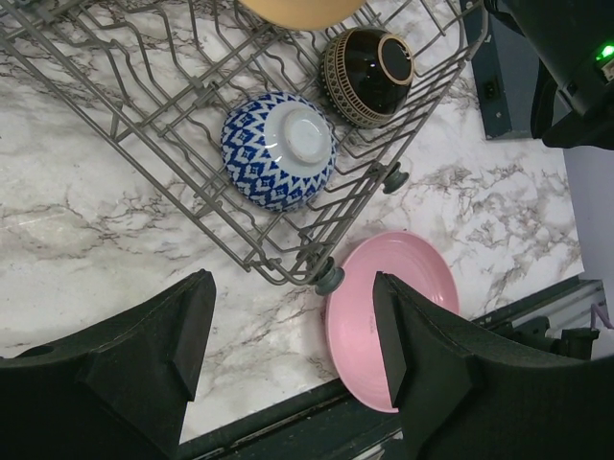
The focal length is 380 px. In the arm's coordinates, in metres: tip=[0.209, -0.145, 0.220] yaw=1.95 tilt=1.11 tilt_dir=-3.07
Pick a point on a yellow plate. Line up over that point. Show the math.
Yellow plate: pixel (299, 14)
Where the gripper would land: (177, 287)
Error right in the picture ~ 0.057 m
Error up in the picture ~ 0.209 m
Picture right, in the arm's axes = (cos(yaw), sin(yaw)) = (cos(1.95), sin(1.95)) = (-0.370, 0.929)
Picture up, in the arm's axes = (-sin(yaw), cos(yaw)) = (-0.929, -0.370)
Move = error right * picture right + error up * picture up = 0.057 * (-0.370, 0.929) + 0.209 * (-0.929, -0.370) = (-0.215, -0.024) m
New position = tip + move = (0.209, -0.145) + (-0.215, -0.024) = (-0.006, -0.169) m
Length of the move = sqrt((-0.215)**2 + (-0.024)**2) = 0.216 m
Already lined up (within 0.02 m)? 0.216 >= 0.02, so no
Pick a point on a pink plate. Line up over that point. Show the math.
Pink plate: pixel (401, 254)
Where the gripper would land: (177, 287)
Error right in the picture ~ 0.254 m
Error up in the picture ~ 0.040 m
Picture right, in the arm's axes = (cos(yaw), sin(yaw)) = (cos(1.95), sin(1.95)) = (-0.370, 0.929)
Picture up, in the arm's axes = (-sin(yaw), cos(yaw)) = (-0.929, -0.370)
Move = error right * picture right + error up * picture up = 0.254 * (-0.370, 0.929) + 0.040 * (-0.929, -0.370) = (-0.131, 0.221) m
New position = tip + move = (0.209, -0.145) + (-0.131, 0.221) = (0.078, 0.076) m
Length of the move = sqrt((-0.131)**2 + 0.221**2) = 0.257 m
Already lined up (within 0.02 m)? 0.257 >= 0.02, so no
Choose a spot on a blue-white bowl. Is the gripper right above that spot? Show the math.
Blue-white bowl: pixel (278, 141)
Where the gripper would land: (177, 287)
Error right in the picture ~ 0.061 m
Error up in the picture ~ 0.122 m
Picture right, in the arm's axes = (cos(yaw), sin(yaw)) = (cos(1.95), sin(1.95)) = (-0.370, 0.929)
Picture up, in the arm's axes = (-sin(yaw), cos(yaw)) = (-0.929, -0.370)
Move = error right * picture right + error up * picture up = 0.061 * (-0.370, 0.929) + 0.122 * (-0.929, -0.370) = (-0.136, 0.012) m
New position = tip + move = (0.209, -0.145) + (-0.136, 0.012) = (0.073, -0.133) m
Length of the move = sqrt((-0.136)**2 + 0.012**2) = 0.137 m
Lined up (within 0.02 m)? 0.137 >= 0.02, so no
